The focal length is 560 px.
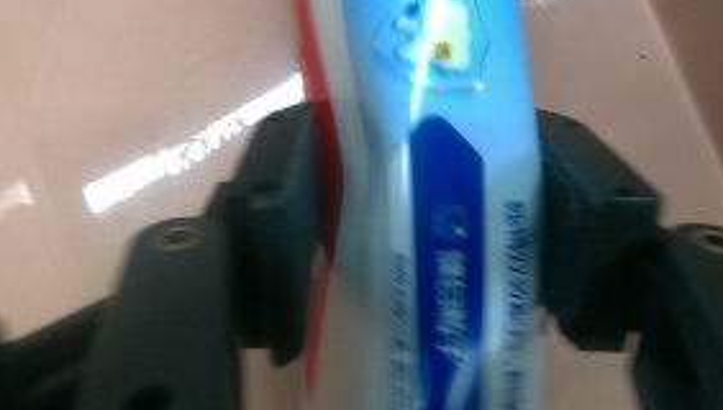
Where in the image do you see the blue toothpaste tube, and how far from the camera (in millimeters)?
(439, 155), 88 millimeters

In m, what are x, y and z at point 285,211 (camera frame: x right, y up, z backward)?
(-0.011, -0.001, -0.080)

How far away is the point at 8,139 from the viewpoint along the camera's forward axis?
148 mm

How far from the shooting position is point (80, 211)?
0.488 feet

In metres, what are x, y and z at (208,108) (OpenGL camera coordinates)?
(-0.041, 0.026, -0.150)

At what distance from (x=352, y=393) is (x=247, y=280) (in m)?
0.029

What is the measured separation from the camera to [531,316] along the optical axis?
91 millimetres

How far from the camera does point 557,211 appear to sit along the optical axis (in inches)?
3.43

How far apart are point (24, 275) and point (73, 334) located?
92 millimetres

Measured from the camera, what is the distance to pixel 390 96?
8.9 centimetres

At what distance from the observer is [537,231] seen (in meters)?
0.090

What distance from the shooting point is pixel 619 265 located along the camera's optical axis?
0.262 ft

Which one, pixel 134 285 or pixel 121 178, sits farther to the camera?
pixel 121 178

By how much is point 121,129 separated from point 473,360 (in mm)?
111

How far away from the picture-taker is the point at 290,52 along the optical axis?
15.1 centimetres

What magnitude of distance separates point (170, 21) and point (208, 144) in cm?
3.4

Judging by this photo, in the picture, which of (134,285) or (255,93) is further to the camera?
(255,93)
